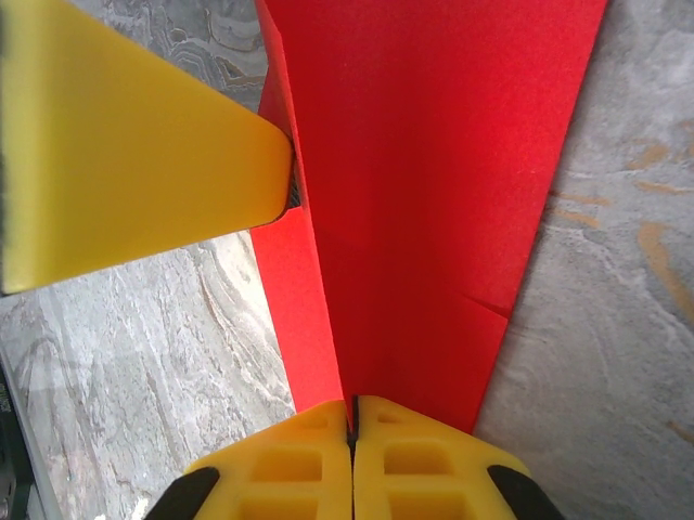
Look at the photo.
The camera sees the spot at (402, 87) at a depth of 10 cm.
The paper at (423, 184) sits 9 cm from the camera.
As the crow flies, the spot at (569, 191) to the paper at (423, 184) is 3 cm.
